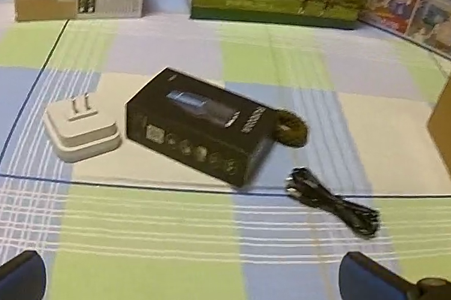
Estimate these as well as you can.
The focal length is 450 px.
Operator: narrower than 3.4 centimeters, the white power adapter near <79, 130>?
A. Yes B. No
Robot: B.
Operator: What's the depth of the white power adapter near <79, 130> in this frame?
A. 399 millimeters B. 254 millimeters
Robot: A.
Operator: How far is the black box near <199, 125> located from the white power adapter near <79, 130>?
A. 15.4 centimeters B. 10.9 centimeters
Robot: B.
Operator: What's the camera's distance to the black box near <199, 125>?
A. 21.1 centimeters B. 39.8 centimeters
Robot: B.
